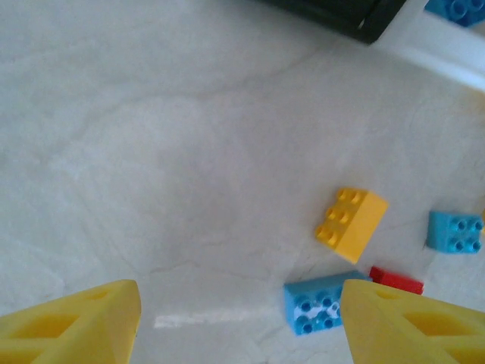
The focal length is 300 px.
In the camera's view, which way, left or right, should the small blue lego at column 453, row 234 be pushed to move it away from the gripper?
Right

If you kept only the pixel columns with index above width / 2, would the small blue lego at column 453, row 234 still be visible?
Yes

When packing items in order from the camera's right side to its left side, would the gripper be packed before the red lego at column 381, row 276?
No

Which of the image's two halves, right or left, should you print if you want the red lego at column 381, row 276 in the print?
Right

